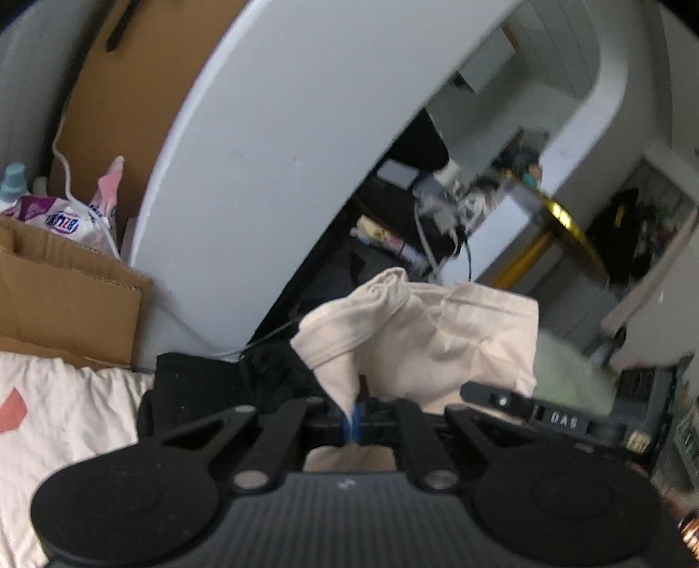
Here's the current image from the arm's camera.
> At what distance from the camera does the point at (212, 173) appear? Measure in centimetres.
Roughly 32.6 cm.
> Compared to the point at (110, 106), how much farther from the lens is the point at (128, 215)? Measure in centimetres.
Roughly 17.7 cm.
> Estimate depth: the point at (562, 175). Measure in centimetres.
Roughly 163.7 cm.
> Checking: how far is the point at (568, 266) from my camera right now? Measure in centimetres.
Roughly 224.5 cm.
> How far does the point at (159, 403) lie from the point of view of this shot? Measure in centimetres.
Roughly 41.6 cm.
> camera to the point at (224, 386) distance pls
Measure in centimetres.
Roughly 49.1 cm.
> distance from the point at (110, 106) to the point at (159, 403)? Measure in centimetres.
Roughly 56.4 cm.
